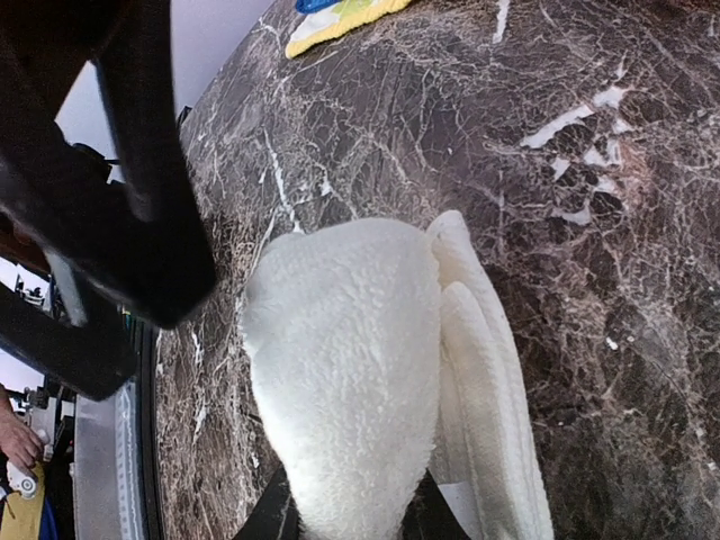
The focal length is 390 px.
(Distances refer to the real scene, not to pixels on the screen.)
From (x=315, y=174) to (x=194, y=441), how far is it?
0.564 ft

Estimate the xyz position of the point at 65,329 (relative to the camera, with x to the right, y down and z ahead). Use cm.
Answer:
(-5.5, 1.1, 6.1)

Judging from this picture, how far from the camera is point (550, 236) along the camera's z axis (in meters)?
0.097

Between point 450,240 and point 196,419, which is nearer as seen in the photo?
point 450,240

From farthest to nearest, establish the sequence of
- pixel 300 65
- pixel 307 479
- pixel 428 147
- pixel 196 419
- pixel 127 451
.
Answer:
pixel 127 451 > pixel 300 65 > pixel 196 419 > pixel 428 147 > pixel 307 479

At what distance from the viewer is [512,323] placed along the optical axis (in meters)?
0.099

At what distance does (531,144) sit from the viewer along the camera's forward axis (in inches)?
4.26

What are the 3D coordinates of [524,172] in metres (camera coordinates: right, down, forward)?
(0.054, -0.030, 0.108)

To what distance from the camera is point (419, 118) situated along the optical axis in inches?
5.81

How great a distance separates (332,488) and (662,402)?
75mm

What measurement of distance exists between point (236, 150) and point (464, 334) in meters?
0.248

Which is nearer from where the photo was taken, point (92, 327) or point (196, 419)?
point (92, 327)

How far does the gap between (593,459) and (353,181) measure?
0.138 m

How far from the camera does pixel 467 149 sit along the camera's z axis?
0.126 metres

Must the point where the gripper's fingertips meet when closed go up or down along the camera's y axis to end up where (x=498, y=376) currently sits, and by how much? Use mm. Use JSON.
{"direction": "up", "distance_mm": 25}

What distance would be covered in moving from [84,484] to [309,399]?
1.983 feet

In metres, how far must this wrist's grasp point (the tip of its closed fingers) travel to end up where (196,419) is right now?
0.156

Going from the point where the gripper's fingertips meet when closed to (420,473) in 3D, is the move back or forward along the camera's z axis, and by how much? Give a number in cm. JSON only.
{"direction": "back", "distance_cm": 2.5}

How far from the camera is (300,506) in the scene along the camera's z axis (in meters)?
0.062

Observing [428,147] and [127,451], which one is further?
[127,451]

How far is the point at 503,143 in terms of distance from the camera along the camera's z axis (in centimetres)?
11.6

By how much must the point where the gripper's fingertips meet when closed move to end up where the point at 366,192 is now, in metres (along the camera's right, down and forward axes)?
(0.007, -0.084, 0.064)

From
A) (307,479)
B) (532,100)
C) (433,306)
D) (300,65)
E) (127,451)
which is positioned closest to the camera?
(307,479)

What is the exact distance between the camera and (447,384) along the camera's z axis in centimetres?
9.9

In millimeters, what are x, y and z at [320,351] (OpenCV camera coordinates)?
(-6, 15, 71)

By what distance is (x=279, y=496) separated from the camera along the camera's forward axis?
0.067m

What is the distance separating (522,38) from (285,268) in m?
0.126
